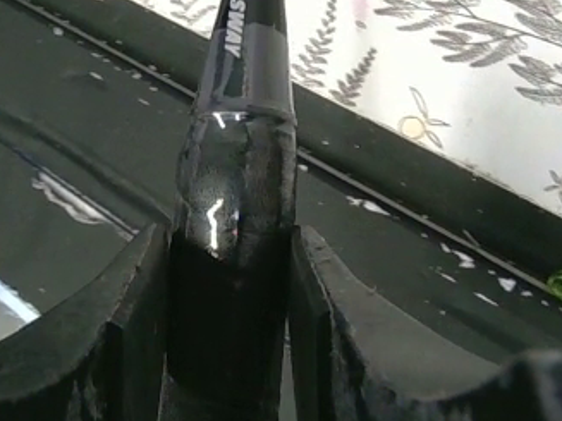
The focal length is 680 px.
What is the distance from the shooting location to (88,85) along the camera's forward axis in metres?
0.287

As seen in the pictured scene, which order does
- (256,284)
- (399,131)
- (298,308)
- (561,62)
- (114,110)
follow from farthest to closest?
1. (114,110)
2. (399,131)
3. (561,62)
4. (256,284)
5. (298,308)

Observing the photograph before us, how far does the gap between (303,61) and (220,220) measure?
0.424 ft

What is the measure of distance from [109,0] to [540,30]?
174mm

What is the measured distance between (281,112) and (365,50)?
107 mm

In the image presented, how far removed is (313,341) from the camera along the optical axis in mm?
88

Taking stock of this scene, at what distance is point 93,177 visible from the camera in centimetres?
28.8

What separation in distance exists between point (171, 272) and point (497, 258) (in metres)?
0.141

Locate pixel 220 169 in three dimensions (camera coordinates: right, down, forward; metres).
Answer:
(-0.012, -0.008, 0.133)

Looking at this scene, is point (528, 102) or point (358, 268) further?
point (358, 268)

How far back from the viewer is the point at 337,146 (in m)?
0.243

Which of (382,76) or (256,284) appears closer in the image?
(256,284)

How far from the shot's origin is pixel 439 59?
22.5 centimetres

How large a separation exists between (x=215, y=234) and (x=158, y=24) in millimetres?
167

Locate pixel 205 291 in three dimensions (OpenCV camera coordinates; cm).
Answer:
(-1.4, 1.5, 12.8)

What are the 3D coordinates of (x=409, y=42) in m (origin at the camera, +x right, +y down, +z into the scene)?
(0.044, -0.057, 0.229)

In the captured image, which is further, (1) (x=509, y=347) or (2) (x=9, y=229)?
(2) (x=9, y=229)

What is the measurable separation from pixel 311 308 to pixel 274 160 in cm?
4.4

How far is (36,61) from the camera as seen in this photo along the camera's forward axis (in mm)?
299

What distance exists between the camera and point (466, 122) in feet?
0.732

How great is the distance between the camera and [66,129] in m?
0.294

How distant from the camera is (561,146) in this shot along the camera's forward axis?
0.212 metres

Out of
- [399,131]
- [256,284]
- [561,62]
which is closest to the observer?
[256,284]
